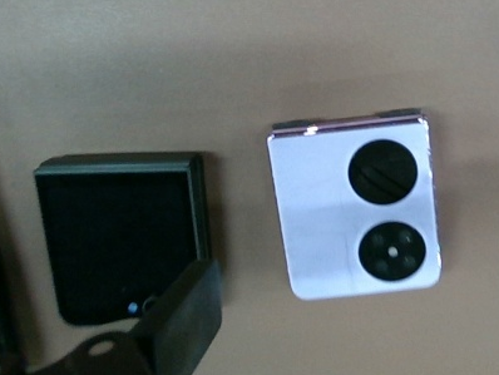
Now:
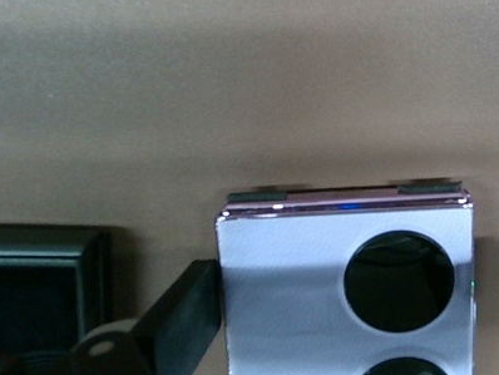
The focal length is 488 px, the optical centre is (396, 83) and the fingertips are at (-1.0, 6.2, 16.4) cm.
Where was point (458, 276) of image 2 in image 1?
[420, 167]
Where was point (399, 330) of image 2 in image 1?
[385, 203]
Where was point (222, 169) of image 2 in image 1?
[268, 110]
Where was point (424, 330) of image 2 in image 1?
[402, 203]
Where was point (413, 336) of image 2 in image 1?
[395, 207]
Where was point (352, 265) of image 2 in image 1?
[352, 162]
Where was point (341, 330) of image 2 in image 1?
[349, 206]
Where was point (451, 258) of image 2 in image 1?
[414, 156]
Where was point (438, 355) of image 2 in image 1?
[412, 220]
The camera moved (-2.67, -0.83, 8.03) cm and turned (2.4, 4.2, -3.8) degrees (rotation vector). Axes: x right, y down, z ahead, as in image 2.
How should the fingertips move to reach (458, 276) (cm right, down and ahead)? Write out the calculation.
In image 1: (420, 167)
Lens distortion: small
Corrected for the turn = (420, 167) rotated by (-2.4, -4.2, 3.8) degrees = (378, 188)
Shift in y = 188 − 276 = -88 px
Pixels from centre = 188 − 83 = 105 px
Depth = (focal length × move down − pixels from centre × move ahead) / shift = (488 × (-0.83) − 105 × 8.03) / (-88) = (-405.04 − 843.15) / (-88) = -1248.19 / (-88) = 14.2 cm
Right of the camera = (x − centre x) × depth / focal length = (458 − 396) × 14.2 / 488 = 1.8 cm
Down from the camera = (y − centre y) × depth / focal length = (276 − 83) × 14.2 / 488 = 5.6 cm
Offset = (right, down, depth) − fingertips = (1.8, 5.6, 14.2) − (-1.0, 6.2, 16.4) = (2.8, -0.6, -2.2) cm
Is that point where the fingertips would close? maybe
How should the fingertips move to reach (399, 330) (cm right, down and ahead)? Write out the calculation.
In image 1: (385, 203)
Lens distortion: small
Corrected for the turn = (385, 203) rotated by (-2.4, -4.2, 3.8) degrees = (340, 223)
Shift in y = 223 − 330 = -107 px
Pixels from centre = 223 − 83 = 140 px
Depth = (focal length × move down − pixels from centre × move ahead) / shift = (488 × (-0.83) − 140 × 8.03) / (-107) = (-405.04 − 1124.2) / (-107) = -1529.24 / (-107) = 14.3 cm
Right of the camera = (x − centre x) × depth / focal length = (399 − 396) × 14.3 / 488 = 0.1 cm
Down from the camera = (y − centre y) × depth / focal length = (330 − 83) × 14.3 / 488 = 7.2 cm
Offset = (right, down, depth) − fingertips = (0.1, 7.2, 14.3) − (-1.0, 6.2, 16.4) = (1.1, 1.0, -2.1) cm
Is that point where the fingertips would close? yes
